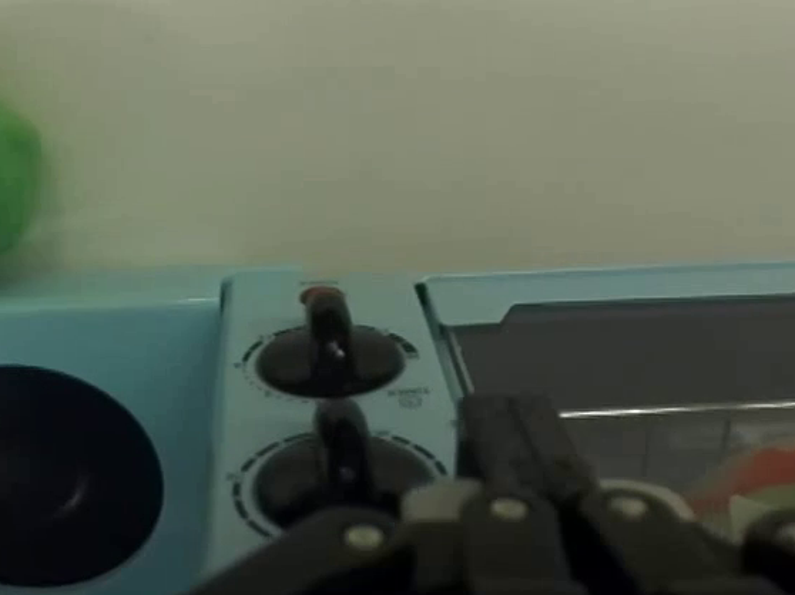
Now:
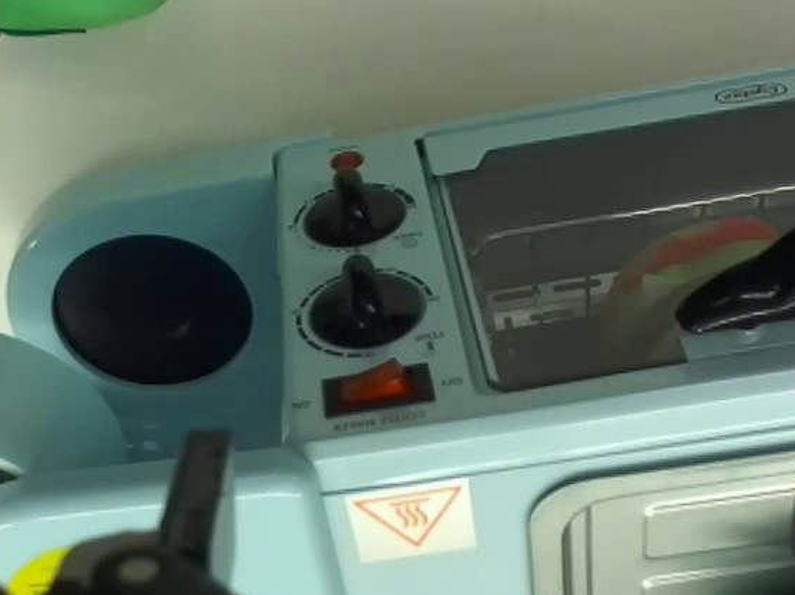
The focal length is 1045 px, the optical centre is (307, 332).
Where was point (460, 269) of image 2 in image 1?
hidden
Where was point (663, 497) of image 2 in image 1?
out of view
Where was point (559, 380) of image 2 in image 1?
out of view
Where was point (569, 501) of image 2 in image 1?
out of view
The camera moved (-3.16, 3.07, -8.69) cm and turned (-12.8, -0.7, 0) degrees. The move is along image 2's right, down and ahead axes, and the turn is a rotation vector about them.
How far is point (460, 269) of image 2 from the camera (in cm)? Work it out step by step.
In image 1: hidden, so can't triangulate
Depth by eye ≈ 34.8 cm
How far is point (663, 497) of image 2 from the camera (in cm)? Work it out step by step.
In image 1: out of view, so can't triangulate
Depth by eye ≈ 29.6 cm
